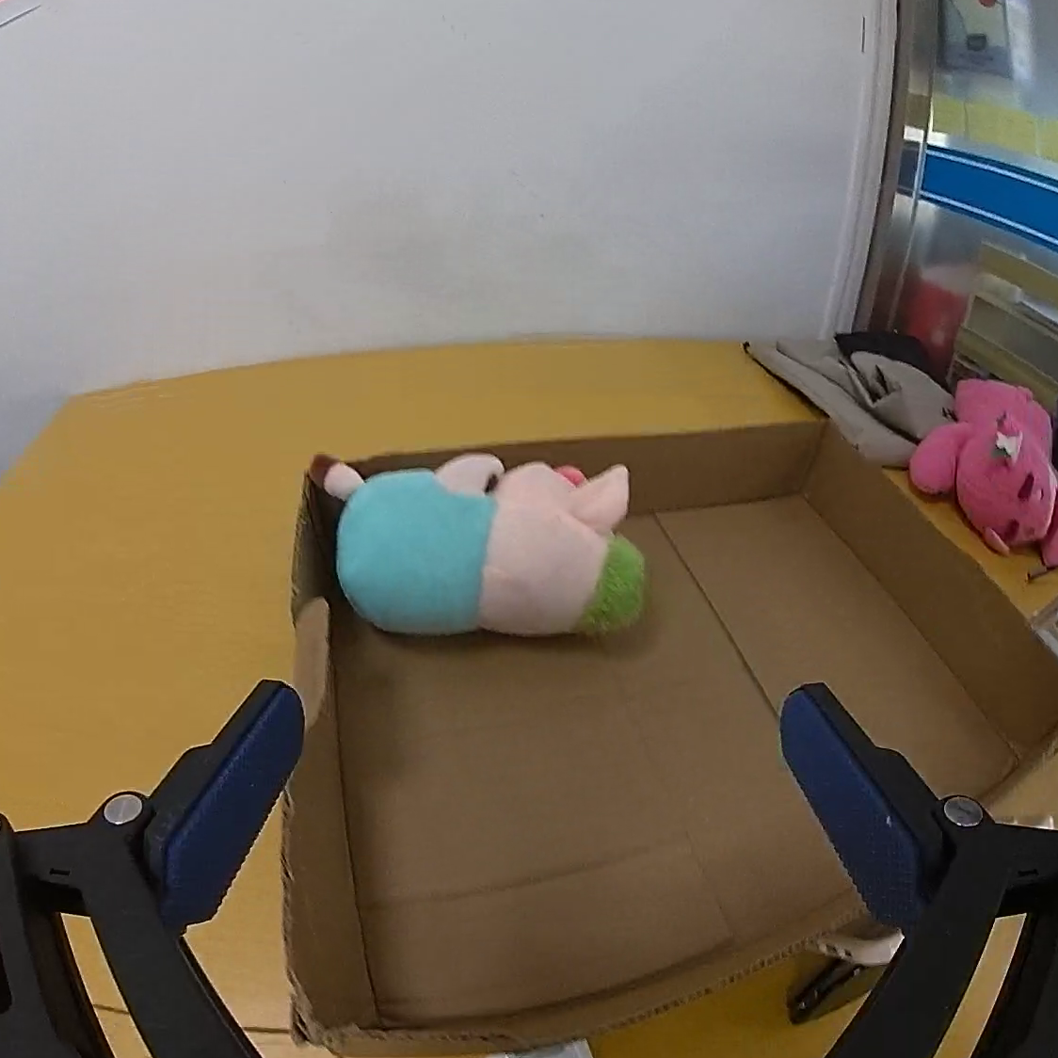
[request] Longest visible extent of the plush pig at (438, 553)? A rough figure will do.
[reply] 16 centimeters
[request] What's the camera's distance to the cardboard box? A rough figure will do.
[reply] 25 centimeters
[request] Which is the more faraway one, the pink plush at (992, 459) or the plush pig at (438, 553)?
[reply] the pink plush
